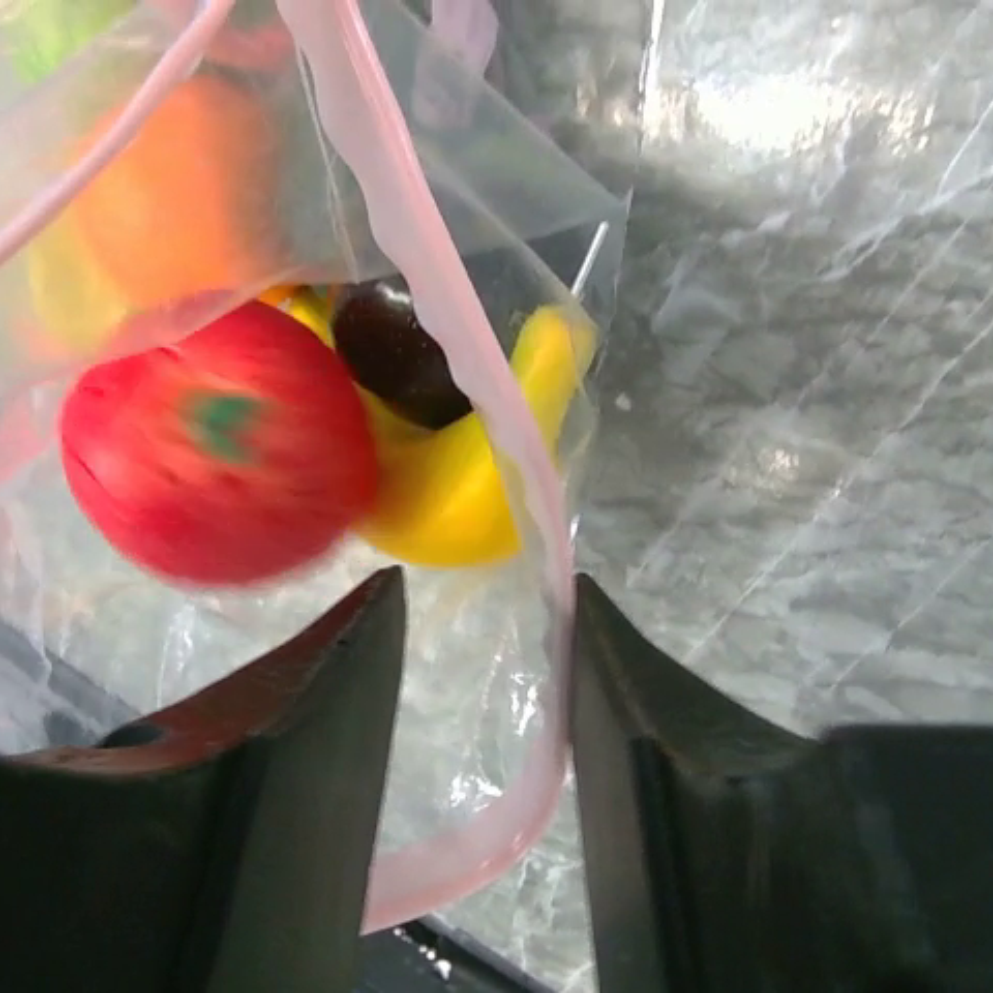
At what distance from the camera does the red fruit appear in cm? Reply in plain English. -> The estimated depth of the red fruit from the camera is 17.4 cm.
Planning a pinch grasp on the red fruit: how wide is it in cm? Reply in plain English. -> The real width of the red fruit is roughly 6.7 cm.
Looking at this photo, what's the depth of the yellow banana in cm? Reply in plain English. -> Seen from the camera, the yellow banana lies at a depth of 18.4 cm.
